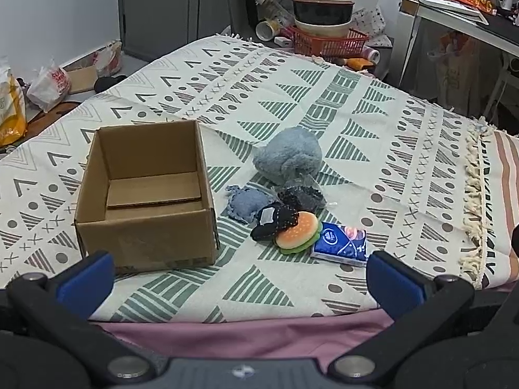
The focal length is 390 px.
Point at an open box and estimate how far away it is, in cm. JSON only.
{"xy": [147, 200], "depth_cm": 57.0}
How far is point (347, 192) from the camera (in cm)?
58.6
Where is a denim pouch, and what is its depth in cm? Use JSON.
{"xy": [246, 202], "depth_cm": 55.2}
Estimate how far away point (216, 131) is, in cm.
69.2
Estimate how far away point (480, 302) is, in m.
0.078
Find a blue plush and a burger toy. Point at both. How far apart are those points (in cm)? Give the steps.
Blue plush: at (288, 158), depth ≈ 55.6 cm
Burger toy: at (298, 231), depth ≈ 48.8 cm
Gap across the image ≈ 9.4 cm
Depth gap = 55.6 − 48.8 = 6.8 cm
Distance = √(gap across the image² + depth gap²) = √(9.4² + 6.8²) = 11.6 cm
